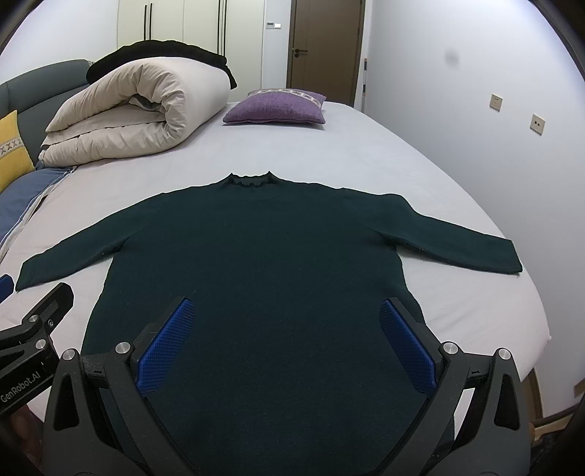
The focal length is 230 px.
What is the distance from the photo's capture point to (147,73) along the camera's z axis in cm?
48.4

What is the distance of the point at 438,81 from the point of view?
105.4 cm

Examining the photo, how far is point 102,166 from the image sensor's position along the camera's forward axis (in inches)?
26.32

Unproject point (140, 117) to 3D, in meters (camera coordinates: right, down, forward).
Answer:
(-0.555, -0.463, 0.616)

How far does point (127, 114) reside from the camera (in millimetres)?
589

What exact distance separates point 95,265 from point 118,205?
0.735 ft

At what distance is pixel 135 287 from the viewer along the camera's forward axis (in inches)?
11.96

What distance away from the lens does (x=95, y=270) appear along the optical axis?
12.54 inches

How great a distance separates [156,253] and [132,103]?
2.107 ft

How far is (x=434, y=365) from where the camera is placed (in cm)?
6.3

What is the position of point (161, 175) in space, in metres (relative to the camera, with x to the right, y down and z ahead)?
(-0.404, -0.209, 0.616)

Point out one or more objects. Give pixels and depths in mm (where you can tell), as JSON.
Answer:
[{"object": "purple cushion", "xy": [274, 107]}, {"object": "sweater", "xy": [256, 256]}, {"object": "rolled duvet", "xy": [138, 112], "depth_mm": 608}, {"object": "bed", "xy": [365, 154]}]

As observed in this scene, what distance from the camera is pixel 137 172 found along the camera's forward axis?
63.3cm
